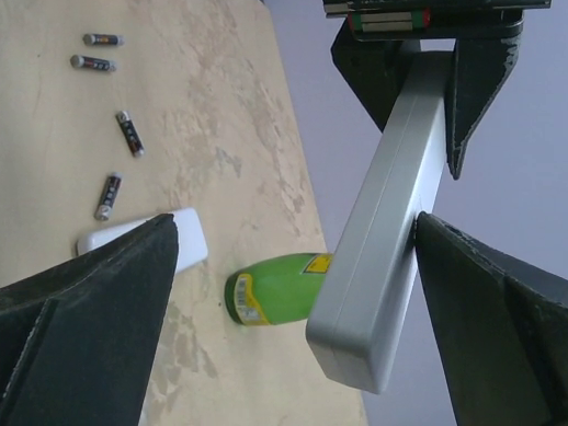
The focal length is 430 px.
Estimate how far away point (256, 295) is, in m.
0.431
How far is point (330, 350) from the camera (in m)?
0.120
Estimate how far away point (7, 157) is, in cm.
28.3
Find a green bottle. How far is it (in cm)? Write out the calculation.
Location: (274, 291)
Opposite edges: (274, 259), (287, 322)
Apparent size = sqrt((287 - 274)^2 + (322 - 259)^2) = 64 px
Real size ≈ 6.4 cm
Distance from the camera = focal length * real size / apparent size = 430 * 6.4 / 64 = 43.0 cm
